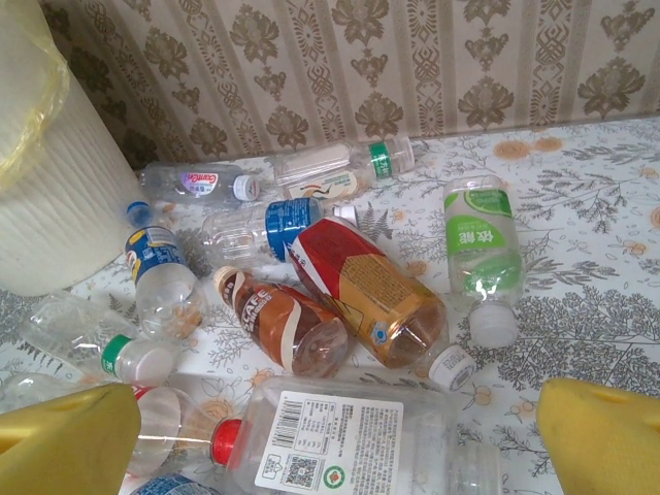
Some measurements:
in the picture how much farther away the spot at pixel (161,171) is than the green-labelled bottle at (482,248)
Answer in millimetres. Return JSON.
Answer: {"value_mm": 238}
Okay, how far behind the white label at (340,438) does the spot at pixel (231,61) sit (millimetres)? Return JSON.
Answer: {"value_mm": 305}
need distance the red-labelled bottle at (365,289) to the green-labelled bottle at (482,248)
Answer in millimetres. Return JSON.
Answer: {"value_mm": 98}
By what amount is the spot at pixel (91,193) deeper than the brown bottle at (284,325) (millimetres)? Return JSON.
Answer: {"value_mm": 166}
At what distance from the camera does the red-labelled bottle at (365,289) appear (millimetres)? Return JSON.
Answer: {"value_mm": 306}
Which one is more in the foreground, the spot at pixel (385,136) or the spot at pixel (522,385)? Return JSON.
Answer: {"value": "spot at pixel (522,385)"}
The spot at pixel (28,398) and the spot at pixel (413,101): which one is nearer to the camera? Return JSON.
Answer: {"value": "spot at pixel (28,398)"}
